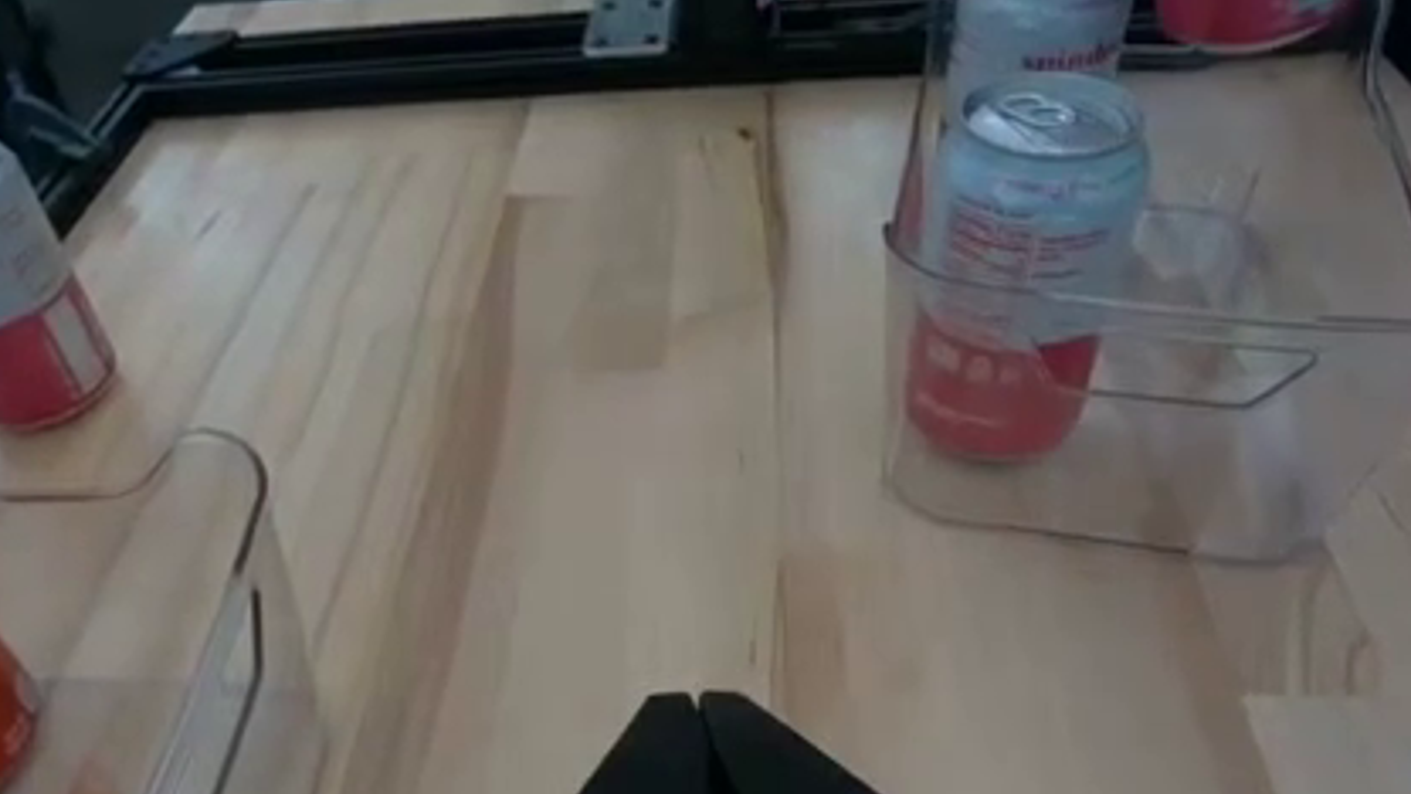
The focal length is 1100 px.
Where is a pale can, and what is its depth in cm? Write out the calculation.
Position in the image: (1042, 1)
Endpoints: (954, 28), (1124, 28)
Size in pixels = 1124 − 954 = 170 px
True size ≈ 6.2 cm
Distance = focal length × true size / size in pixels = 1100 × 6.2 / 170 = 40.1 cm
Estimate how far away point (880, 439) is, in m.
0.434
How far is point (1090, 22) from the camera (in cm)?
40.9
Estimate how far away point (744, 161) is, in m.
0.589
